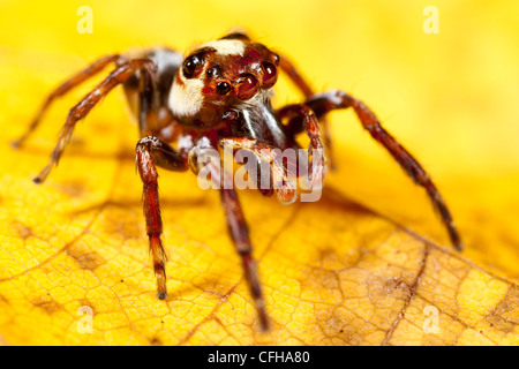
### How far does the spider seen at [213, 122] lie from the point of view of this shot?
2.9 centimeters

